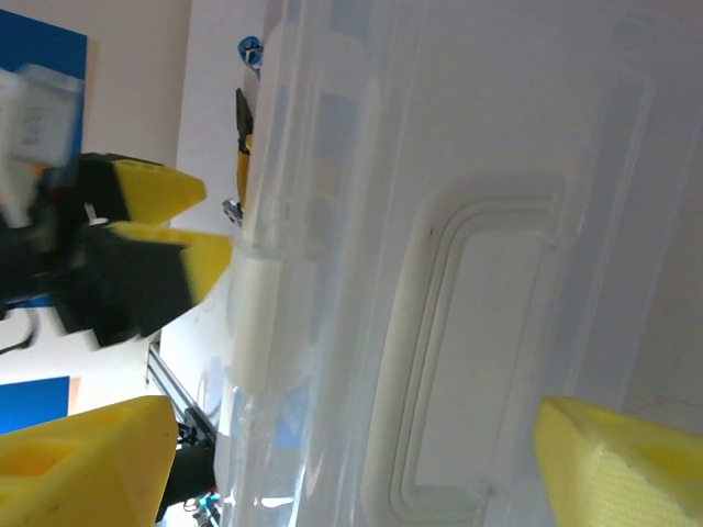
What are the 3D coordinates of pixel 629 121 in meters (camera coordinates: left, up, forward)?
(-0.132, 0.067, 0.201)

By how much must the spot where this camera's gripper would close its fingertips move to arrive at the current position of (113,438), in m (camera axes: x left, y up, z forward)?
(0.041, 0.004, -0.022)

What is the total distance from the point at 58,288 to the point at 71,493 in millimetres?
193

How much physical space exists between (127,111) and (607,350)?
0.729m

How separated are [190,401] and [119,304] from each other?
479 millimetres

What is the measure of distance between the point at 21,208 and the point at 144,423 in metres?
0.205

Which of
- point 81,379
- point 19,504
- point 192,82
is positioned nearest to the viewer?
point 19,504

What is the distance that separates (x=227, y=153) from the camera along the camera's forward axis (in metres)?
0.547

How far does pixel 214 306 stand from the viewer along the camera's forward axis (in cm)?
57.3

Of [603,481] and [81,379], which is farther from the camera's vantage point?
[81,379]

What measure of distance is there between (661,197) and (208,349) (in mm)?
542

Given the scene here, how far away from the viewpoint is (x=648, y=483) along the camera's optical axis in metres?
0.060

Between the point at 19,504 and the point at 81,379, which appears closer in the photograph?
the point at 19,504

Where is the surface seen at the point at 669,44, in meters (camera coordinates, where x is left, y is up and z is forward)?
(-0.142, 0.097, 0.190)

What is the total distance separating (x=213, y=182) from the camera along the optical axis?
1.905 feet

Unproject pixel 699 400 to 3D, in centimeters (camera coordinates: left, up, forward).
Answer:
(-14.8, -5.8, 18.0)

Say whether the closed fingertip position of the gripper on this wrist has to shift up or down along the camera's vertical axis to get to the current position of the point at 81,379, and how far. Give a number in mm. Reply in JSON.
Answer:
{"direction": "down", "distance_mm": 165}

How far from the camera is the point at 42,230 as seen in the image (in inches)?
8.79

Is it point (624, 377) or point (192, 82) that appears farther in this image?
point (192, 82)

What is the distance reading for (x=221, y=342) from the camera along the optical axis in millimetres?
556

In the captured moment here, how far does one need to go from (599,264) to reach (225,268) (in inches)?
7.70

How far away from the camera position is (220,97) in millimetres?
567

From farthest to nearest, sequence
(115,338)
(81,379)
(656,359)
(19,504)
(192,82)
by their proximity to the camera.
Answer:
(81,379), (192,82), (115,338), (656,359), (19,504)

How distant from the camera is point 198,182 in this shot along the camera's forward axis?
0.325 m

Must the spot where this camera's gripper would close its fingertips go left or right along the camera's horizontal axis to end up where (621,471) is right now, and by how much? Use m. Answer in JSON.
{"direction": "right", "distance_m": 0.041}

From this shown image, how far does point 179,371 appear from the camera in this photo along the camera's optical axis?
677 mm

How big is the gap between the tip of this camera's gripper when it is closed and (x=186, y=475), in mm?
512
